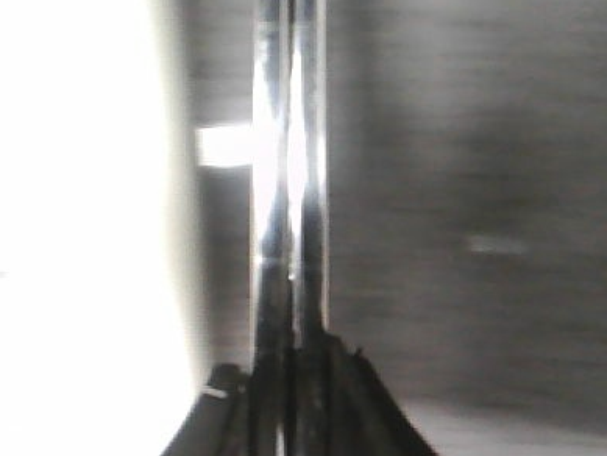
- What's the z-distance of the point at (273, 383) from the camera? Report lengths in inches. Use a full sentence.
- Relative to the camera, the point at (273, 383) sits at a depth of 4.3 inches.
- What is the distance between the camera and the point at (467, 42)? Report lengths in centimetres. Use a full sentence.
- From where the picture was taken, the point at (467, 42) is about 12.4 centimetres away.
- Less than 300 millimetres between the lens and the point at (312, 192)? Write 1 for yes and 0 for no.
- 1
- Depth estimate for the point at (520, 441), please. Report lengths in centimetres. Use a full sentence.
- From the lens, the point at (520, 441) is about 14.5 centimetres away.
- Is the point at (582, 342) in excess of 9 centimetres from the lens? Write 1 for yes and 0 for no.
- 1
